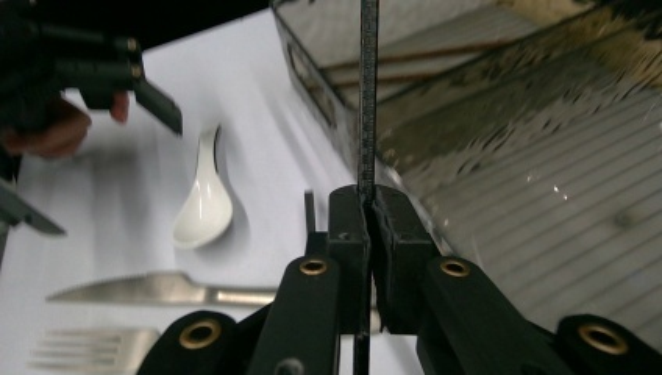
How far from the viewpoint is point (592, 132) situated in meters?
0.245

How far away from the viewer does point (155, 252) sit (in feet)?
0.786

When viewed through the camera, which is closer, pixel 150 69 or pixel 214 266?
pixel 214 266

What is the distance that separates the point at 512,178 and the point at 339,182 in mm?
120

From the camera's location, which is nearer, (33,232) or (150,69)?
(33,232)

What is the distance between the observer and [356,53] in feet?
1.110

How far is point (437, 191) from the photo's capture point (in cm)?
23.4

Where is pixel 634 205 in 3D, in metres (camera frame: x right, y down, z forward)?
(0.187, 0.011, 0.207)

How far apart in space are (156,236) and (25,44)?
144mm

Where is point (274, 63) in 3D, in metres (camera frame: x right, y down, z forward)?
(-0.060, -0.131, 0.359)

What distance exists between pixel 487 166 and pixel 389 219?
0.620ft

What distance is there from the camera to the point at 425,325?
0.071 metres

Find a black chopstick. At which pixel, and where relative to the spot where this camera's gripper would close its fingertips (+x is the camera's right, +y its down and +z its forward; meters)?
[367,94], offset (0.001, -0.032, -0.021)

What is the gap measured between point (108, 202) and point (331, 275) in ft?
0.911

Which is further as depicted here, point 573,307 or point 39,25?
point 39,25

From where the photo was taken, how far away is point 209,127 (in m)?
0.306

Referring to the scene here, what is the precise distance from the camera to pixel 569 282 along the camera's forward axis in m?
0.187

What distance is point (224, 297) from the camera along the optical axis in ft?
0.676

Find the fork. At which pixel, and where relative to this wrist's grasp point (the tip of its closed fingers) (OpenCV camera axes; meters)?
(94,347), offset (-0.152, 0.091, 0.092)
